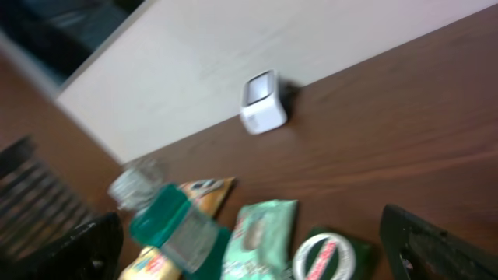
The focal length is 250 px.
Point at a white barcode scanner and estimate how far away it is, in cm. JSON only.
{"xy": [263, 115], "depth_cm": 51.1}
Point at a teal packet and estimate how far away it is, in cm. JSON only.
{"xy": [254, 259], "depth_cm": 26.3}
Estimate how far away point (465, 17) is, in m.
0.43
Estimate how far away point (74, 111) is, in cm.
95.6
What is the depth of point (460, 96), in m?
0.31
